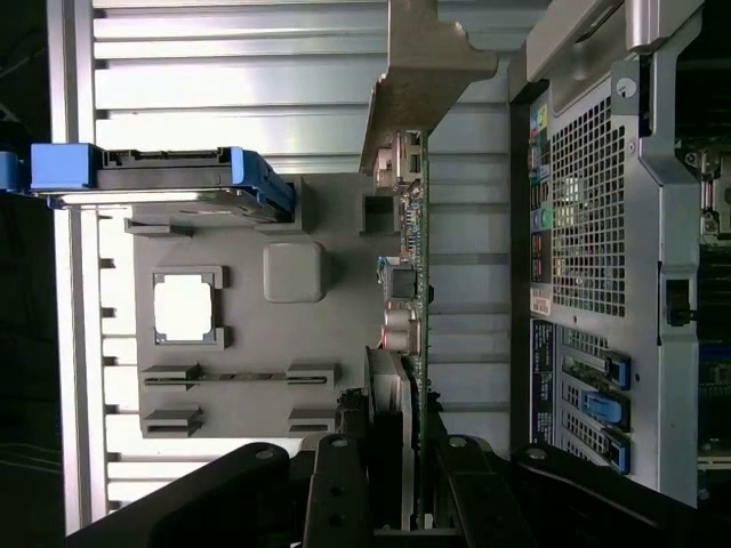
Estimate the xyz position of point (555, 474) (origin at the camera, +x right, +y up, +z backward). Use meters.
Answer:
(0.041, -0.041, -0.094)

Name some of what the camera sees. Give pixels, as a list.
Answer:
- gpu [414,274]

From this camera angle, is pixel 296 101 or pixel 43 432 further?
pixel 43 432

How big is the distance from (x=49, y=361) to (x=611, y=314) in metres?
1.425

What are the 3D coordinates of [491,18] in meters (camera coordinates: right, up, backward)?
(0.099, 0.204, -0.348)

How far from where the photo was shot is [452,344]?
360 millimetres

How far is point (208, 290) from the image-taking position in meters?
0.340

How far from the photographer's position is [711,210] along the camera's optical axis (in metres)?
0.329

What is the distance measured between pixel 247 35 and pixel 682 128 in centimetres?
34.0

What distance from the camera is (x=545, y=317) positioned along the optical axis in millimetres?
313

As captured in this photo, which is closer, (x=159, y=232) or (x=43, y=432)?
(x=159, y=232)

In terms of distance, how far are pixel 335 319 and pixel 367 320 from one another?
2.5 centimetres

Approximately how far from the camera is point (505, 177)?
0.352m

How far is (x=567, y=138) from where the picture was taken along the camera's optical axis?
27.8 centimetres

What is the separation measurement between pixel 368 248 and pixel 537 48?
0.578 ft

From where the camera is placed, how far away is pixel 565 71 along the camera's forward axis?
0.942 ft

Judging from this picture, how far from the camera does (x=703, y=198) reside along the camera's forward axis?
1.081 ft

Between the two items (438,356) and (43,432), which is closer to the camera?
(438,356)
